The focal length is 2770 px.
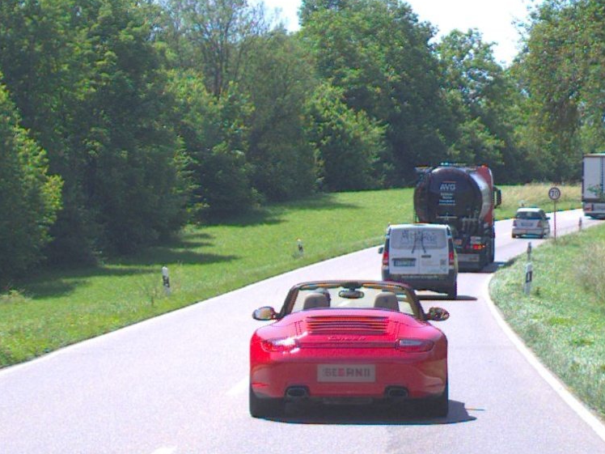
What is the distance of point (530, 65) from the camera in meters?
65.9

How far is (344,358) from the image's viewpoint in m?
24.1

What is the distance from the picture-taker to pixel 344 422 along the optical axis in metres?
24.7

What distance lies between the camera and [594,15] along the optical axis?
68.9 m

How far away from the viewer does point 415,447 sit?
22.1 m

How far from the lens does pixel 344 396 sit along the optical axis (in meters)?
24.0

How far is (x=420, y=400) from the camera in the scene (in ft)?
80.1

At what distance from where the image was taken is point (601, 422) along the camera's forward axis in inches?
981
